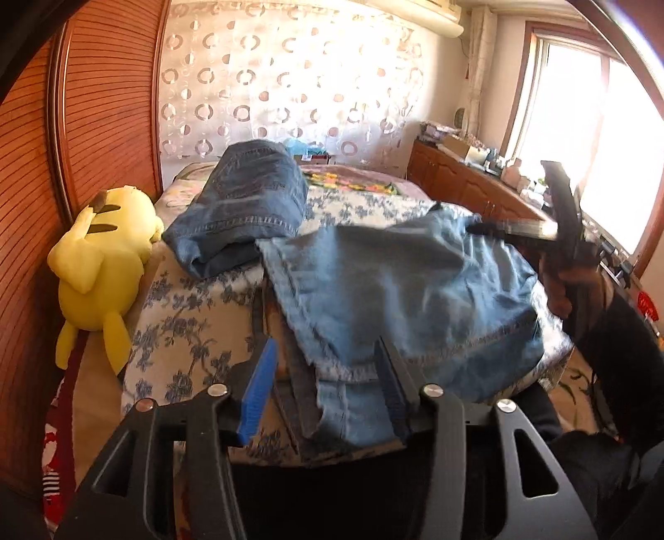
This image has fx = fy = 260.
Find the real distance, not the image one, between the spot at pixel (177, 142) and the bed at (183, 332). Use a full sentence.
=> The 3D distance between the spot at pixel (177, 142) and the bed at (183, 332) comes to 198.5 cm.
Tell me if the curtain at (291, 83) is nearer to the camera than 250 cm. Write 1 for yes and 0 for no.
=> 1
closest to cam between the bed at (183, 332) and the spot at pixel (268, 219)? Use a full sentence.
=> Comparing the bed at (183, 332) with the spot at pixel (268, 219), the nearer to the camera is the bed at (183, 332).
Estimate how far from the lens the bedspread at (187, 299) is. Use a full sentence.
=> The distance from the camera to the bedspread at (187, 299) is 23.3 cm.
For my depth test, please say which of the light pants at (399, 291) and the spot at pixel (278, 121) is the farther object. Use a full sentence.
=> Of the light pants at (399, 291) and the spot at pixel (278, 121), the one farther from the camera is the spot at pixel (278, 121).
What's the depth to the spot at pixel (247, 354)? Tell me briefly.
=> The spot at pixel (247, 354) sits 20.4 cm from the camera.
